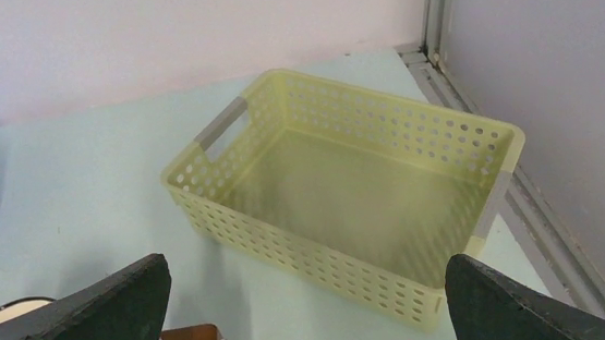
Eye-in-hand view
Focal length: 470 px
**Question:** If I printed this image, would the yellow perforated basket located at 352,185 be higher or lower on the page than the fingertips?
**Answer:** higher

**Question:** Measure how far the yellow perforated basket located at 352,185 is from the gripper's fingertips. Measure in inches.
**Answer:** 15

